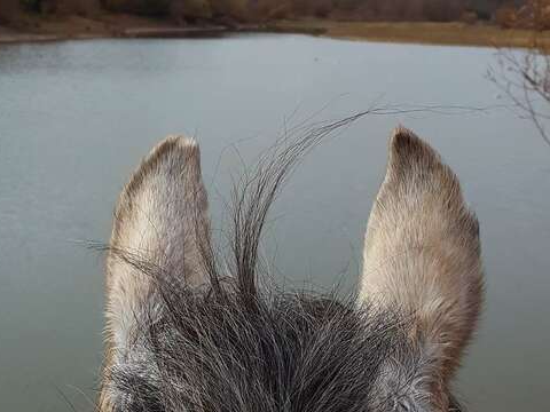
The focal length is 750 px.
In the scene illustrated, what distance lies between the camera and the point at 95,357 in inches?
200

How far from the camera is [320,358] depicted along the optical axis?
102 centimetres

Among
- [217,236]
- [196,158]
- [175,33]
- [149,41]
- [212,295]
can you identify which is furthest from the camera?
[175,33]

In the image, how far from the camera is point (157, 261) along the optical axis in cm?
120

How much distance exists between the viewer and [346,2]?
1154 inches

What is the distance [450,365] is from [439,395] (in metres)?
0.14

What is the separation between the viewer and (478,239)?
1.26m

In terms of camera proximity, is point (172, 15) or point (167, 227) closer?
point (167, 227)

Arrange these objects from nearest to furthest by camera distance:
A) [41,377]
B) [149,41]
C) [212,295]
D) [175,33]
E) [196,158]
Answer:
[212,295], [196,158], [41,377], [149,41], [175,33]

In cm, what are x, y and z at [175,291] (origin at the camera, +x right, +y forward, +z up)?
(-15, 112, -13)

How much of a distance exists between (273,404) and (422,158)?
0.55 meters

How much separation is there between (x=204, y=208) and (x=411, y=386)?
1.56 ft

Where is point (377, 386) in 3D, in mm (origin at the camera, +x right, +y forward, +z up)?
(139, 1010, -244)

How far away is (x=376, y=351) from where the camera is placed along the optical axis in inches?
41.6

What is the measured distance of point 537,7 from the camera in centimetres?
547

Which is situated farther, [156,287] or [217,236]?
[217,236]

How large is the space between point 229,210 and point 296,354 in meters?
0.53

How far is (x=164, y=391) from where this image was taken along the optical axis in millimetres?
949

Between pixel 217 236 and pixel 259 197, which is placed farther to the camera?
pixel 217 236

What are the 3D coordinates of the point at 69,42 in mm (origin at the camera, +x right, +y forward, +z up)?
(-7670, 27871, 6089)

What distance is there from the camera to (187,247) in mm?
1234

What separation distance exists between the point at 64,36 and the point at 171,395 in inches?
1220

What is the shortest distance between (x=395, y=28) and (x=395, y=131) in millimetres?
24155
